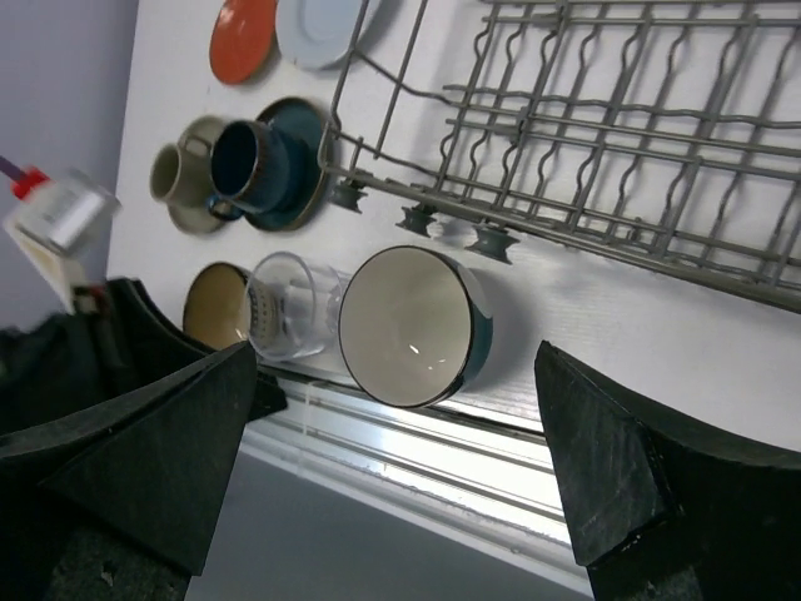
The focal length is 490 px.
Which direction should the gripper move sideways to give the cup a wide berth?
right

Is the grey dish rack at pixel <724, 234> supposed to come closer to the camera or go farther from the camera to get to the cup?
farther

The grey dish rack at pixel <724, 234> must be brought in line with the gripper. Does it move left or right in the image?
left

In terms of the image's left and right, which way does the grey dish rack at pixel <724, 234> go to reach the bowl at pixel <416, 316>?
left

When the cup is moved to the bowl at pixel <416, 316>, is the motion up or down in the image?
down

